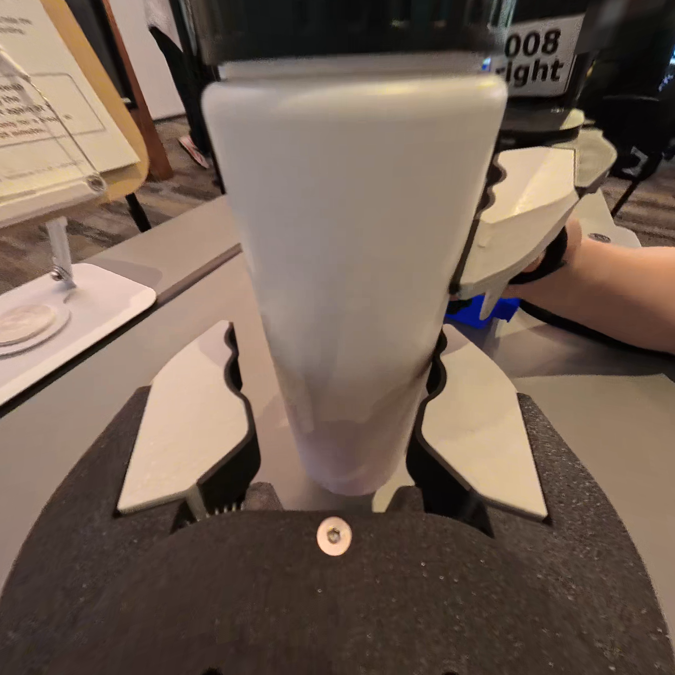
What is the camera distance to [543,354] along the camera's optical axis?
311 millimetres

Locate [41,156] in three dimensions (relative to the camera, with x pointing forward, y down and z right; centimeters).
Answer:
(22.3, -14.2, -23.3)

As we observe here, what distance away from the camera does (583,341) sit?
327 mm

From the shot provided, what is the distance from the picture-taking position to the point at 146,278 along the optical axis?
0.382m

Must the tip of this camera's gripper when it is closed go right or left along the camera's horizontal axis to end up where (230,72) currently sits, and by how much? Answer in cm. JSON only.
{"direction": "left", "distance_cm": 1.9}

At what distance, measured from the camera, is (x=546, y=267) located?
13.0 cm

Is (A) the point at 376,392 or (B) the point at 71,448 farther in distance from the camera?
(B) the point at 71,448

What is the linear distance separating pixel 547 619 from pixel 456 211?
7.3 cm

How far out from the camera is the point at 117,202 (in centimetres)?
224.3

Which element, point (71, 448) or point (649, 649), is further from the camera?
point (71, 448)

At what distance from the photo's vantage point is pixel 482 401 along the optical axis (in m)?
0.083

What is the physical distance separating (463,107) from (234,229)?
1.651 feet

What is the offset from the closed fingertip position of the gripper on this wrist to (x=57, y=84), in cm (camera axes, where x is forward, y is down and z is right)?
(8.5, -19.7, -22.6)

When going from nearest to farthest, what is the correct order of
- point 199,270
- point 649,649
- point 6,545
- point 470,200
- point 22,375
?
point 649,649
point 470,200
point 6,545
point 22,375
point 199,270

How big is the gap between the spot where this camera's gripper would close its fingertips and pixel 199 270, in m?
0.333

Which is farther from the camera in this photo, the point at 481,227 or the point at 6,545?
the point at 6,545

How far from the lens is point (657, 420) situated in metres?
0.261

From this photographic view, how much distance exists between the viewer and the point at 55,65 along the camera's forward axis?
0.228 metres

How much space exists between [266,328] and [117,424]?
47 millimetres

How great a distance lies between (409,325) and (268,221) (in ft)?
0.150

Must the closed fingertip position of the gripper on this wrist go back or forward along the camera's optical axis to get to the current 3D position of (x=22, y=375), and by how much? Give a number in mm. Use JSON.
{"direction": "forward", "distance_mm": 121}

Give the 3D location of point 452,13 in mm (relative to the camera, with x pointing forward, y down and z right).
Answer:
(44, -51, 18)

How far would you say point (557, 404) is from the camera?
0.882 feet

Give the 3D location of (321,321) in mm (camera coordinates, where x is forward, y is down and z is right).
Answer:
(77, -4, -4)

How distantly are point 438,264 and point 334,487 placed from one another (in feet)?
0.396

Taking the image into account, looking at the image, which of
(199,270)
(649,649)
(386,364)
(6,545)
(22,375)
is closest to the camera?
(649,649)

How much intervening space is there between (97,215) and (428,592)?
9.449 ft
